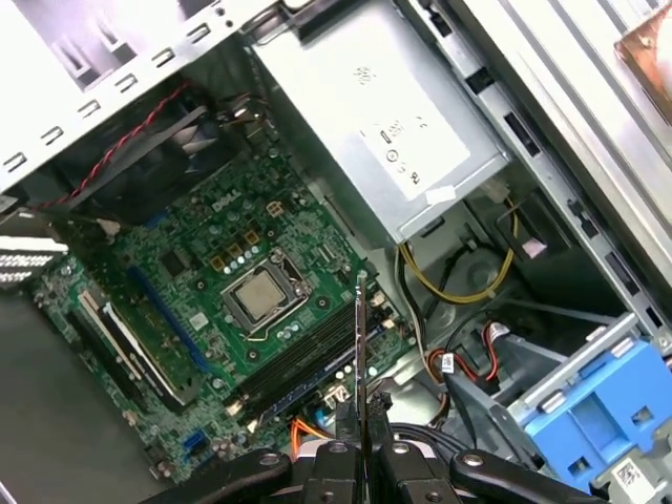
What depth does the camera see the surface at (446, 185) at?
The camera is 22.5 cm from the surface at (446, 185).
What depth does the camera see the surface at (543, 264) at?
The camera is 29.9 cm from the surface at (543, 264).
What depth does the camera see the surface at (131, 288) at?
The camera is 32.5 cm from the surface at (131, 288).
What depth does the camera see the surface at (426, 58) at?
The camera is 22.5 cm from the surface at (426, 58).
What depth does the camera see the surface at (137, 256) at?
The camera is 35.7 cm from the surface at (137, 256).
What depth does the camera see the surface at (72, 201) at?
The camera is 21.6 cm from the surface at (72, 201).
